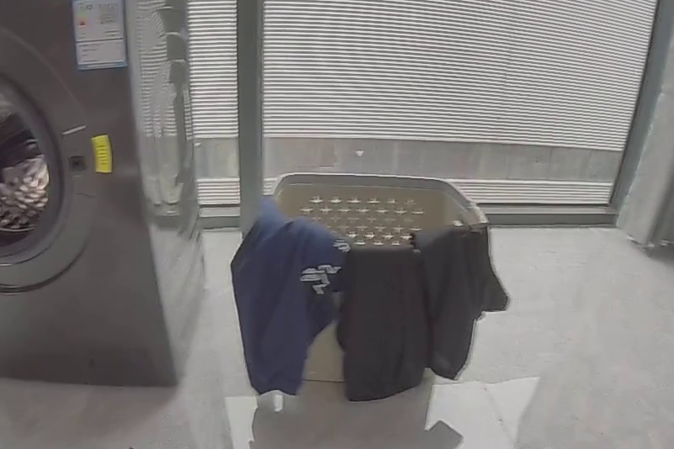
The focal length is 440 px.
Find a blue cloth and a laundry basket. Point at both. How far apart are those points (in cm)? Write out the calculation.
Blue cloth: pixel (288, 261), depth ≈ 66.8 cm
Laundry basket: pixel (361, 208), depth ≈ 93.4 cm
Difference in the image plane ≈ 16.7 cm
Depth difference = 93.4 - 66.8 = 26.6 cm
Distance = √(difference in the image plane² + depth difference²) = √(16.7² + 26.6²) = 31.4 cm
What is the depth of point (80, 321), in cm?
71.2
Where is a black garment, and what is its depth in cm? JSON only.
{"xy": [456, 261], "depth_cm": 68.5}
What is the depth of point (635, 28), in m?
1.32
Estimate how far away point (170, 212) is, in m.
0.75
